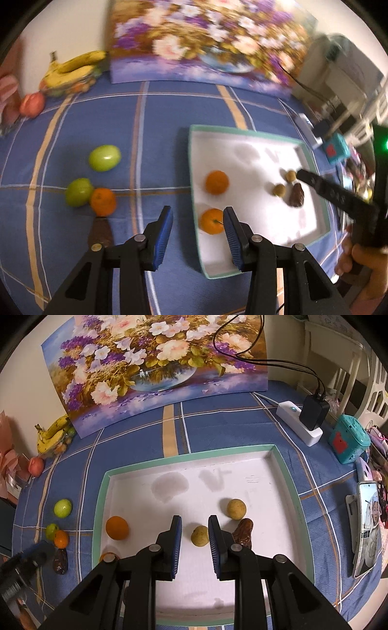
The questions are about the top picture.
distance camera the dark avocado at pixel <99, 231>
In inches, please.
5.7 in.
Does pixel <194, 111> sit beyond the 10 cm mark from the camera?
Yes.
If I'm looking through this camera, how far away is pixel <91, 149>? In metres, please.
0.211 m.
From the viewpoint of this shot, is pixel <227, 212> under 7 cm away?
No.
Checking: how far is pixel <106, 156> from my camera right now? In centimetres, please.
18.4 cm.
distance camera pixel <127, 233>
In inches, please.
6.8 in.
